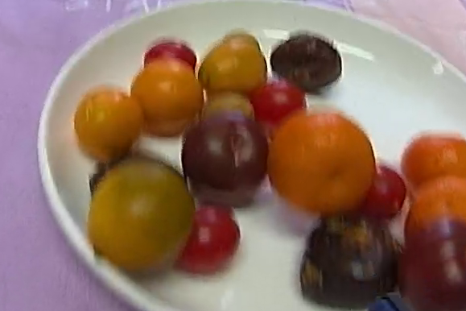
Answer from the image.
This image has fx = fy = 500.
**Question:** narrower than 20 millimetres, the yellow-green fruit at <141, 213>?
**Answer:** No.

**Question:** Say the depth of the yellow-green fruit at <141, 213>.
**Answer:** 168 millimetres.

